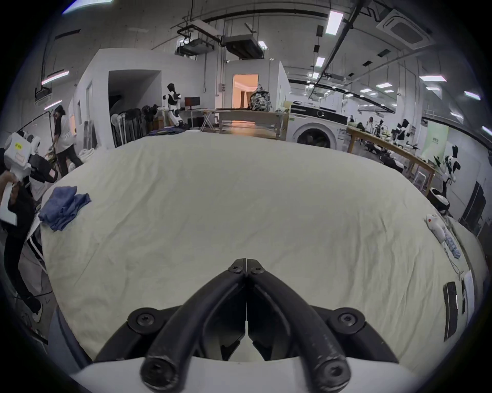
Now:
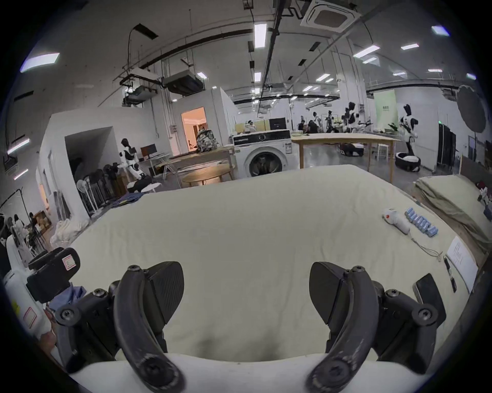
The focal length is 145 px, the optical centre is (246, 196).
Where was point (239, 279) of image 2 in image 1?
[304, 220]
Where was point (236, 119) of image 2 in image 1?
[286, 96]
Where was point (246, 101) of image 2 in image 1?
[300, 82]
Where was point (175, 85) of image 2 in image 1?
[235, 46]
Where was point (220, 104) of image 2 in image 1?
[275, 77]
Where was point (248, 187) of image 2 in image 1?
[303, 150]
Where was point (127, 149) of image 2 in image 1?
[171, 94]
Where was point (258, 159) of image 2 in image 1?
[306, 135]
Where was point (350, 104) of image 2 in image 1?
[405, 121]
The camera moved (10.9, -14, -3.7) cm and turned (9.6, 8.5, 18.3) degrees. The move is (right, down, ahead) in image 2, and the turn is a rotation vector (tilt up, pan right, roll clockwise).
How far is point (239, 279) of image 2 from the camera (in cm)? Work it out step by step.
In image 1: (304, 220)
Lens distortion: too large to triangulate
Estimated depth ≈ 31.5 cm
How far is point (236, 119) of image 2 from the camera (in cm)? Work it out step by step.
In image 1: (286, 96)
Lens distortion: too large to triangulate
Estimated depth ≈ 774.1 cm
